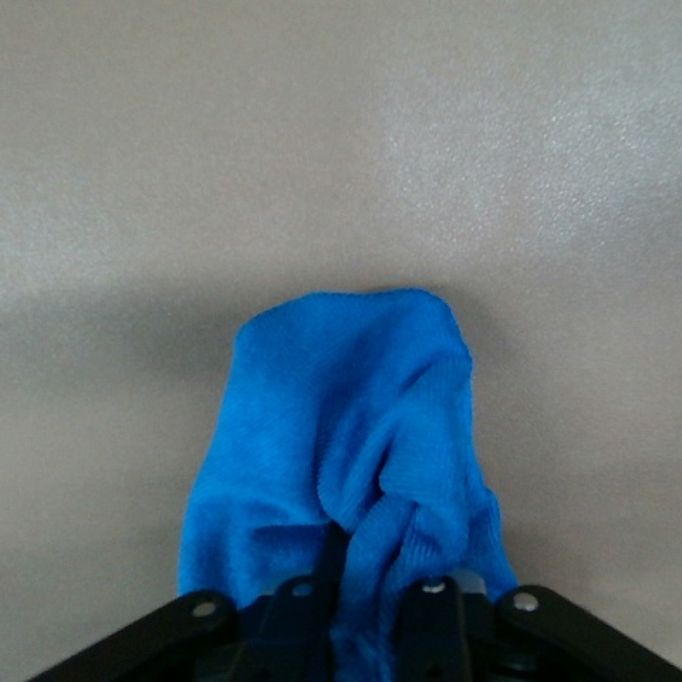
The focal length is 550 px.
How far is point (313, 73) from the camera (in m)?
0.133
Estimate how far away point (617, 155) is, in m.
0.137
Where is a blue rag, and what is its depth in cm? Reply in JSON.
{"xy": [345, 418], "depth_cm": 13.2}
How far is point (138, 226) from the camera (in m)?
0.140
